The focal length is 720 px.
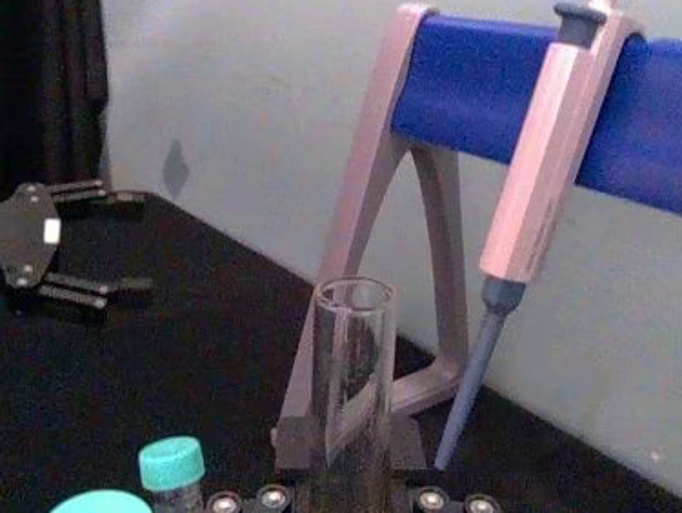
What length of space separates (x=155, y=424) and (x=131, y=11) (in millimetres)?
613

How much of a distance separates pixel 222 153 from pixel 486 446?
456mm

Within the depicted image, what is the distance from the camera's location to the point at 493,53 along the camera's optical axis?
0.355 metres

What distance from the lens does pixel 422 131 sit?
1.271 ft

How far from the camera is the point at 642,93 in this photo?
297 millimetres

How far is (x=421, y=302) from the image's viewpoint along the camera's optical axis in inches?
23.48

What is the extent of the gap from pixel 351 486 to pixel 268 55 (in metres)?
0.603

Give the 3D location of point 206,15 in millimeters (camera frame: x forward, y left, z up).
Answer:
(762, 147, 264)

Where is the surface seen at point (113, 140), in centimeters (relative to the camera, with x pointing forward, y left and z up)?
(101.9, 33.1, 16.8)

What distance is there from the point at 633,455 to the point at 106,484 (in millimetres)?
327

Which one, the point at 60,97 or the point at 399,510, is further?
the point at 60,97

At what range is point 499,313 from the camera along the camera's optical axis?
0.324 meters

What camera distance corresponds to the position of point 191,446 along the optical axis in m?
0.248

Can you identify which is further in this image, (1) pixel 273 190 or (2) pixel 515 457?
(1) pixel 273 190

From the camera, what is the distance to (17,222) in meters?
0.406

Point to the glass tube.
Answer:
[353,412]

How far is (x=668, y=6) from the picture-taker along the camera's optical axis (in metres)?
0.393

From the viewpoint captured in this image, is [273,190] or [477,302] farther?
[273,190]
